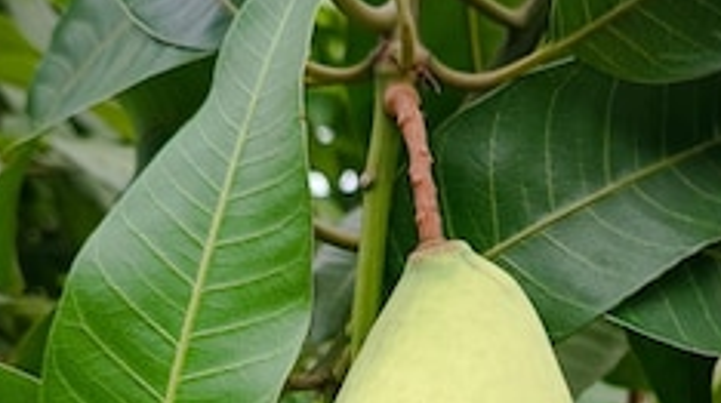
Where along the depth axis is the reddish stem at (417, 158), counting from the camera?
56.6 centimeters
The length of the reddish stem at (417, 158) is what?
3.7 centimeters
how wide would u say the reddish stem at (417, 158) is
0.6 centimeters
